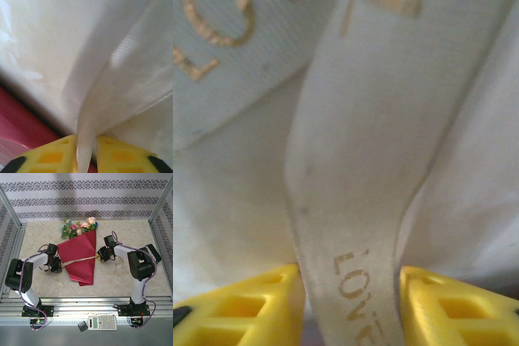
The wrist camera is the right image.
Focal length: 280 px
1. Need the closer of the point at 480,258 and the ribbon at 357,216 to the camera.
ribbon at 357,216
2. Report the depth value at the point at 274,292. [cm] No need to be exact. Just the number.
7
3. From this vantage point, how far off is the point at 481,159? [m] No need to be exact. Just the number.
0.06
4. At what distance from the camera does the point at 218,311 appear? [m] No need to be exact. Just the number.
0.07
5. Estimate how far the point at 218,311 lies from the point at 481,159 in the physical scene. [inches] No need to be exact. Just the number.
3
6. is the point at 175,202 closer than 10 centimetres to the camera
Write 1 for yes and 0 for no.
1
